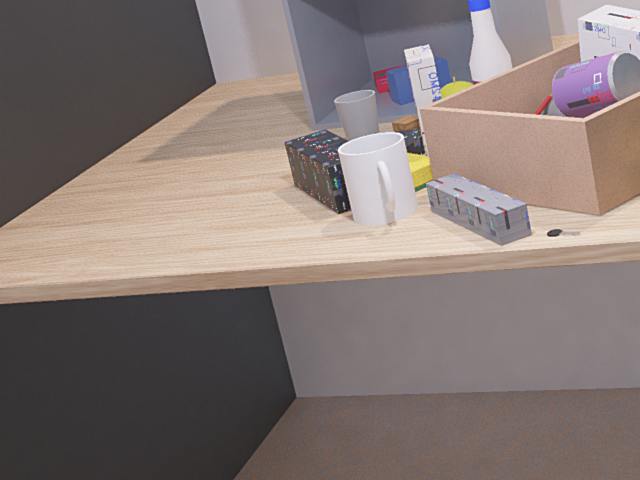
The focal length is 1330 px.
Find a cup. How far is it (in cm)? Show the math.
Location: (358, 114)
Edges: (340, 119), (376, 110)
Apparent size = √((376 − 340)² + (119 − 110)²) = 37 px
Real size ≈ 5.9 cm
Distance from the camera = focal length × real size ÷ apparent size = 1330 × 5.9 ÷ 37 = 212.1 cm
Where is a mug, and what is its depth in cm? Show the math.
Location: (378, 178)
Edges: (346, 186), (410, 172)
Apparent size = √((410 − 346)² + (186 − 172)²) = 66 px
Real size ≈ 8.9 cm
Distance from the camera = focal length × real size ÷ apparent size = 1330 × 8.9 ÷ 66 = 179.3 cm
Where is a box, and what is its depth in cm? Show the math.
Location: (479, 209)
Edges: (470, 229), (487, 188)
Apparent size = √((487 − 470)² + (229 − 188)²) = 44 px
Real size ≈ 5.7 cm
Distance from the camera = focal length × real size ÷ apparent size = 1330 × 5.7 ÷ 44 = 172.3 cm
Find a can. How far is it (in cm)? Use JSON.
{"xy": [596, 83], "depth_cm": 174.0}
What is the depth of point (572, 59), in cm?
198.5
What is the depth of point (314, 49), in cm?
235.7
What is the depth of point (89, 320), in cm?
242.4
